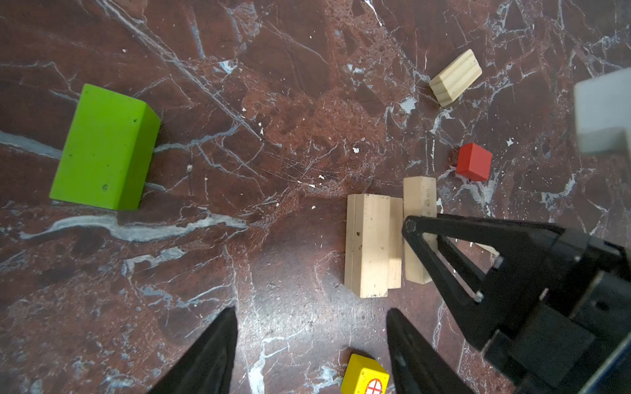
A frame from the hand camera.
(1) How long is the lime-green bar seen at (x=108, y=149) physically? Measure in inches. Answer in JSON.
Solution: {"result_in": 2.4}
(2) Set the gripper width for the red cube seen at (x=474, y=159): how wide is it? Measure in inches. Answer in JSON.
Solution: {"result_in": 1.4}
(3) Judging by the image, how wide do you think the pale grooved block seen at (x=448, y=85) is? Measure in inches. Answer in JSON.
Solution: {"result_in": 1.2}
